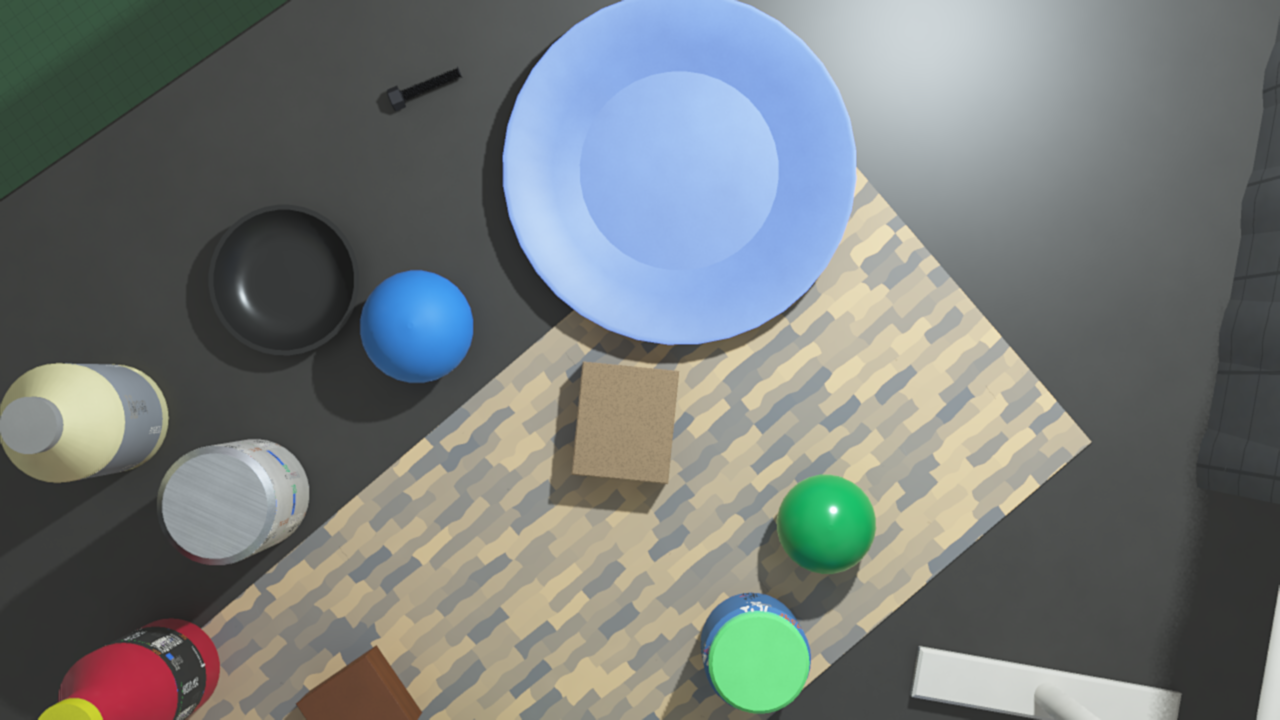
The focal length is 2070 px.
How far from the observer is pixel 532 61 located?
4.144 feet

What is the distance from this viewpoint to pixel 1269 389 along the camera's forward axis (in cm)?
87.7

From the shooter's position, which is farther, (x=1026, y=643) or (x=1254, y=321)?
(x=1026, y=643)

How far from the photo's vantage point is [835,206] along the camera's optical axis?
1.241m

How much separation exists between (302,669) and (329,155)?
31.3cm

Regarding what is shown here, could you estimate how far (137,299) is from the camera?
126.3cm

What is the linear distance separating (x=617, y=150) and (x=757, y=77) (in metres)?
0.095

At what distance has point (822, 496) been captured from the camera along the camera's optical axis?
1206mm

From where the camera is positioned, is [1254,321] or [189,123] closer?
[1254,321]

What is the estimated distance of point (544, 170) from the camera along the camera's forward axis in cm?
124.8

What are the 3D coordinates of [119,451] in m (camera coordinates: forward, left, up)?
(1.161, 0.292, -0.051)

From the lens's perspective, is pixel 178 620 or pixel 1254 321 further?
pixel 178 620

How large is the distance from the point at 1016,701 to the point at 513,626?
0.307 meters

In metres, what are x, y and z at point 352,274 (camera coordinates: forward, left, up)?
(1.245, 0.173, 0.051)

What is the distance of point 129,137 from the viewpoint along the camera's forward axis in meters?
1.263

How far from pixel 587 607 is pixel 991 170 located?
14.27 inches

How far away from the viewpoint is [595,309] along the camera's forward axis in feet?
4.065
